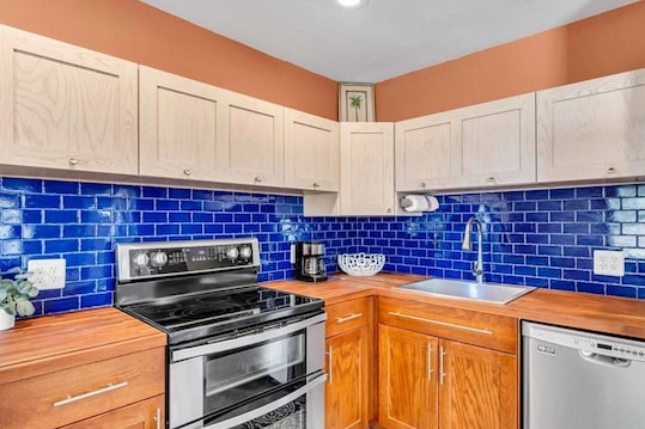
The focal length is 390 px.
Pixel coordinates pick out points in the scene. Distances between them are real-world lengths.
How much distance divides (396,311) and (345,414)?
63 centimetres

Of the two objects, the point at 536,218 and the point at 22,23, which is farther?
the point at 536,218

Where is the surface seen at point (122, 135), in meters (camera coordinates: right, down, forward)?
(-0.84, -0.33, 1.66)

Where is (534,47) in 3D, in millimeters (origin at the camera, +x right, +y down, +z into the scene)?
(1260, -996, 2266)

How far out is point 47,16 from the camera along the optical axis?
1.72 m

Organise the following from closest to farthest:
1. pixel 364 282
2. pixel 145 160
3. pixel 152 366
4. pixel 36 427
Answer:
1. pixel 36 427
2. pixel 152 366
3. pixel 145 160
4. pixel 364 282

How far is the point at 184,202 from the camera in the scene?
2.17 metres

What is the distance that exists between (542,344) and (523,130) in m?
1.09

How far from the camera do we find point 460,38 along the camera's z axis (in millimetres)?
2339

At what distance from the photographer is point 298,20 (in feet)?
7.01

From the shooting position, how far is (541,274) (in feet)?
7.42

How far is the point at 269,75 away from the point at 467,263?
5.95ft

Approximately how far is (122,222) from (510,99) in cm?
212

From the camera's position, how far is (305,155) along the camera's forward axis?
7.97ft

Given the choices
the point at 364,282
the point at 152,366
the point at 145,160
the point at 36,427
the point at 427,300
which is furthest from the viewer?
the point at 364,282

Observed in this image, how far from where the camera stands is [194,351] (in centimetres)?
148

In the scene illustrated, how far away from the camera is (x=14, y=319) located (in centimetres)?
156

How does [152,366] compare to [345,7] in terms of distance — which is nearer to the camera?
[152,366]

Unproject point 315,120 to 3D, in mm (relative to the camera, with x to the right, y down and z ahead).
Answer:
(-44, -607, 2493)

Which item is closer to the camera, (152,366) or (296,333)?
(152,366)

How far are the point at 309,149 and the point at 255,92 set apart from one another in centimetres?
51

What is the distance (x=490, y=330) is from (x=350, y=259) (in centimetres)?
119

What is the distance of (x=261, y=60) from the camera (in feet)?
8.26
